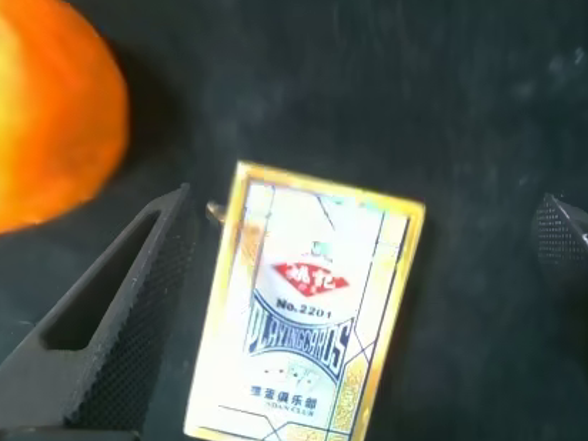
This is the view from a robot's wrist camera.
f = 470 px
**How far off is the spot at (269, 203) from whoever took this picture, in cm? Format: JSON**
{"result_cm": 15.0}

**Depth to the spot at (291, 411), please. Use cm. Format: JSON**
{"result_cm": 15.9}

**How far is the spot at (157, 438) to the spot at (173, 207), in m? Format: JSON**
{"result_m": 0.119}

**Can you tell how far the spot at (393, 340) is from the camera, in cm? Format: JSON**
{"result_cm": 16.8}

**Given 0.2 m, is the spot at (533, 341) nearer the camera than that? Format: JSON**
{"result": true}

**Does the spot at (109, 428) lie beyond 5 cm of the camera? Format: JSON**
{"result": true}

